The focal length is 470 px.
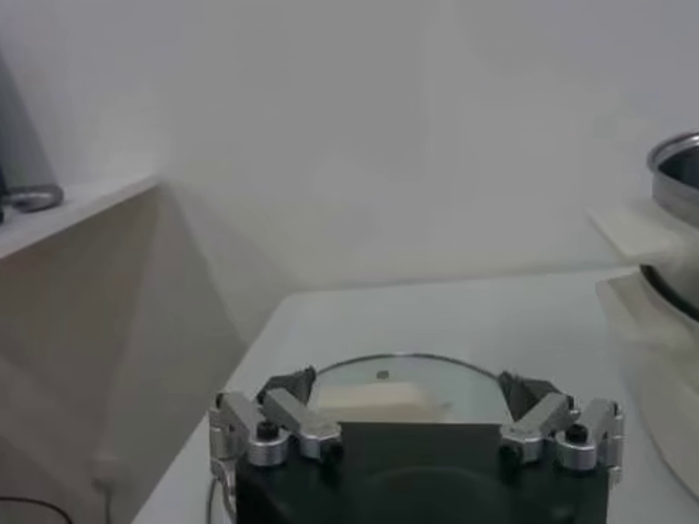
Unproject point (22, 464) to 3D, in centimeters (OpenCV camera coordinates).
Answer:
(-70.1, 43.6, 105.6)

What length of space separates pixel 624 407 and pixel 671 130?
14.19 inches

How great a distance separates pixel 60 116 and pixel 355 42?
459 mm

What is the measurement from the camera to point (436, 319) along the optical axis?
56.7 centimetres

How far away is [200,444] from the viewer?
0.463 meters

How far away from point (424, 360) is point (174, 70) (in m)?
0.513

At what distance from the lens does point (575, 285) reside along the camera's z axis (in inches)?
22.72

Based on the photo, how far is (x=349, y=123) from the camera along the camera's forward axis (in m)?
0.628

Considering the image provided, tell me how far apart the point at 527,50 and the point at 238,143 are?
0.399 metres

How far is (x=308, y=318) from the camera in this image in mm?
636

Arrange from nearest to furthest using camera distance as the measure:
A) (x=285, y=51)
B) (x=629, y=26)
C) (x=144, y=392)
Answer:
(x=629, y=26) → (x=285, y=51) → (x=144, y=392)

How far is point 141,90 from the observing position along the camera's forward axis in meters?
0.685

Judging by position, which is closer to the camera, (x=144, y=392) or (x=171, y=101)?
(x=171, y=101)

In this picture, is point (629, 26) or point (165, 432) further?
point (165, 432)

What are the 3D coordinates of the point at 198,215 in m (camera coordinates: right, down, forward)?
(-0.226, -0.069, 0.732)

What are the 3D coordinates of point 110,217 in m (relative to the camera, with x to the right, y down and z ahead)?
(-0.375, -0.070, 0.771)

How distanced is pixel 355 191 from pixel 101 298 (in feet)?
1.616

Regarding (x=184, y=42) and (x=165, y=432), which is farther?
(x=165, y=432)

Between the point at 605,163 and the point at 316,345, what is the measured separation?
0.425 meters

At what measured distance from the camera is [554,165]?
58.3 centimetres

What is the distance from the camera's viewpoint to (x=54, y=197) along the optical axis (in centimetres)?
60.1

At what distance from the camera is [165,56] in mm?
660

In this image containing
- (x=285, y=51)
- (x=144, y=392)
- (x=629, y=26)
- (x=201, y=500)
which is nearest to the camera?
(x=201, y=500)
